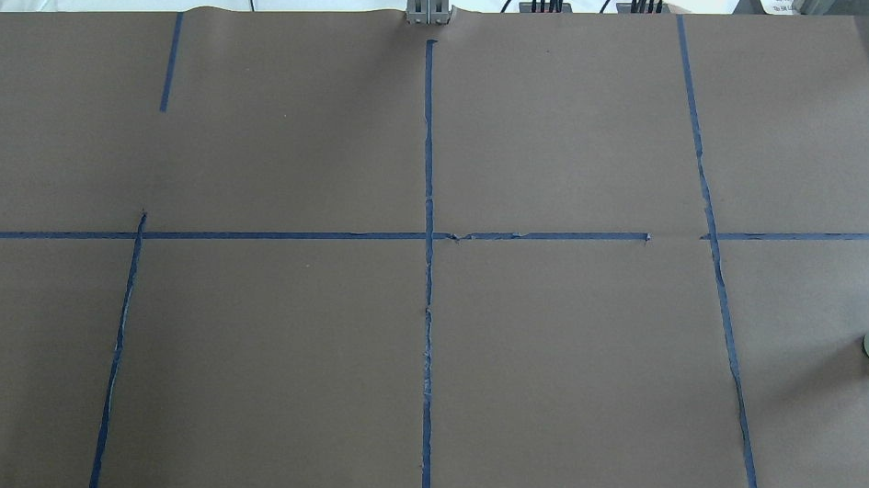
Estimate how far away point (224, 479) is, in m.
0.780
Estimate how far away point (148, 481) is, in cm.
77.6
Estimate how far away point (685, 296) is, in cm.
86.7
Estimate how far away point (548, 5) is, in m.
1.112
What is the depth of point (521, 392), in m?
0.820
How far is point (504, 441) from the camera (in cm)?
79.8
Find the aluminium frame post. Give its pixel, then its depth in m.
(428, 3), 0.989 m
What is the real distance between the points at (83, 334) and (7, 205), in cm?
23.8
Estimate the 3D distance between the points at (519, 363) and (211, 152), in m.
0.546
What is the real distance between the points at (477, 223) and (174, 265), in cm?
42.6
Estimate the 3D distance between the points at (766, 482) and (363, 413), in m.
0.507
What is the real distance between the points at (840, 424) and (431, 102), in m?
0.719
